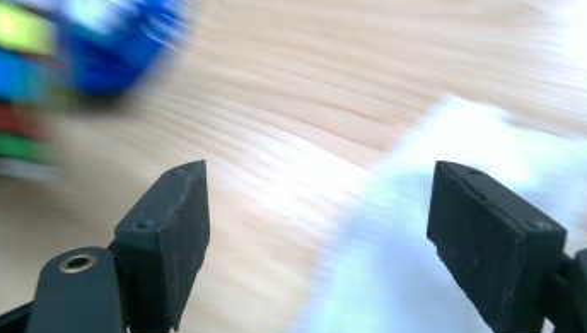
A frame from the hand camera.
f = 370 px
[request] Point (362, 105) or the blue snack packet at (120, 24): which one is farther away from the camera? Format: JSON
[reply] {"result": "blue snack packet at (120, 24)"}
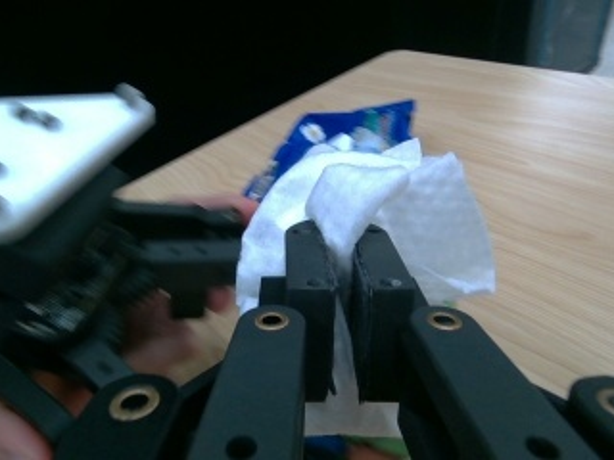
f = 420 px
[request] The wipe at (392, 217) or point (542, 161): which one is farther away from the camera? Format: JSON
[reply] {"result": "point (542, 161)"}
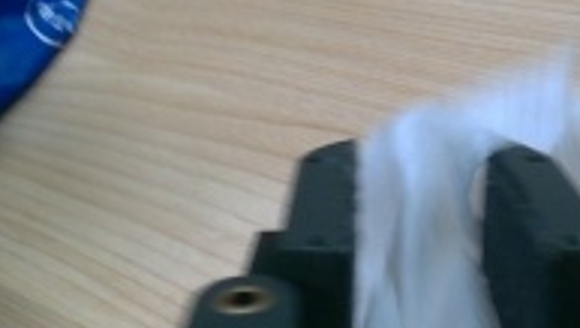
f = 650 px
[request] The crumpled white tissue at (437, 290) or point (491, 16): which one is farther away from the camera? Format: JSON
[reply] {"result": "point (491, 16)"}
